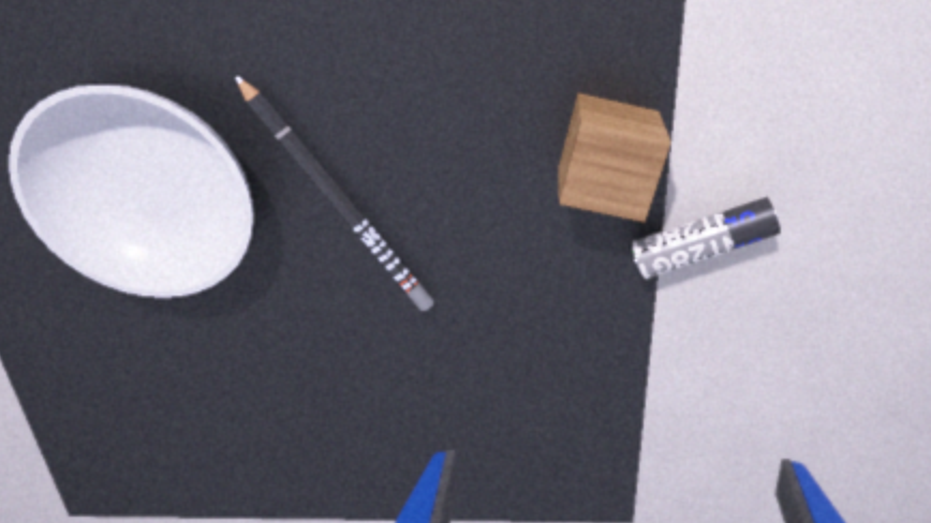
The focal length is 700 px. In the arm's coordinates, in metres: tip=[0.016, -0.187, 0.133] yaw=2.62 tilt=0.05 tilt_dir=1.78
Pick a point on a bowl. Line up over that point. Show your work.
Bowl: at (131, 189)
Where the gripper would land: (584, 173)
Error right in the picture ≈ -0.205 m
Error up in the picture ≈ -0.021 m
Picture right, in the arm's axes = (cos(yaw), sin(yaw)) = (cos(2.62), sin(2.62)) = (-0.867, 0.498)
Picture up, in the arm's axes = (-sin(yaw), cos(yaw)) = (-0.498, -0.867)
Move = error right × picture right + error up × picture up = -0.205 × (-0.867, 0.498) + (-0.021) × (-0.498, -0.867) = (0.188, -0.084) m
Goal = tip + move = (0.016, -0.187) + (0.188, -0.084) = (0.204, -0.271) m
Length of the move = √(0.188² + (-0.084)²) = 0.206 m
Lined up before the move (within 0.02 m)? 0.206 ≥ 0.02, so no
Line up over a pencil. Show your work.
Pencil: at (335, 196)
Where the gripper would land: (584, 173)
Error right in the picture ≈ -0.110 m
Error up in the picture ≈ -0.023 m
Picture right, in the arm's axes = (cos(yaw), sin(yaw)) = (cos(2.62), sin(2.62)) = (-0.867, 0.498)
Picture up, in the arm's axes = (-sin(yaw), cos(yaw)) = (-0.498, -0.867)
Move = error right × picture right + error up × picture up = -0.110 × (-0.867, 0.498) + (-0.023) × (-0.498, -0.867) = (0.107, -0.035) m
Goal = tip + move = (0.016, -0.187) + (0.107, -0.035) = (0.123, -0.222) m
Length of the move = √(0.107² + (-0.035)²) = 0.113 m
Lined up before the move (within 0.02 m)? 0.113 ≥ 0.02, so no
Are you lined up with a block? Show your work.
Block: at (612, 157)
Where the gripper would land: (584, 173)
Error right in the picture ≈ 0.011 m
Error up in the picture ≈ 0.007 m
Picture right, in the arm's axes = (cos(yaw), sin(yaw)) = (cos(2.62), sin(2.62)) = (-0.867, 0.498)
Picture up, in the arm's axes = (-sin(yaw), cos(yaw)) = (-0.498, -0.867)
Move = error right × picture right + error up × picture up = 0.011 × (-0.867, 0.498) + 0.007 × (-0.498, -0.867) = (-0.013, -0.001) m
Goal = tip + move = (0.016, -0.187) + (-0.013, -0.001) = (0.003, -0.188) m
Length of the move = √((-0.013)² + (-0.001)²) = 0.013 m
Lined up (within 0.02 m)? 0.013 < 0.02, so yes
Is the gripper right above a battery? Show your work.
Battery: at (706, 236)
Where the gripper would land: (584, 173)
Error right in the picture ≈ 0.057 m
Error up in the picture ≈ -0.040 m
Picture right, in the arm's axes = (cos(yaw), sin(yaw)) = (cos(2.62), sin(2.62)) = (-0.867, 0.498)
Picture up, in the arm's axes = (-sin(yaw), cos(yaw)) = (-0.498, -0.867)
Move = error right × picture right + error up × picture up = 0.057 × (-0.867, 0.498) + (-0.040) × (-0.498, -0.867) = (-0.029, 0.063) m
Goal = tip + move = (0.016, -0.187) + (-0.029, 0.063) = (-0.013, -0.124) m
Length of the move = √((-0.029)² + 0.063²) = 0.069 m
Lined up (within 0.02 m)? 0.069 ≥ 0.02, so no
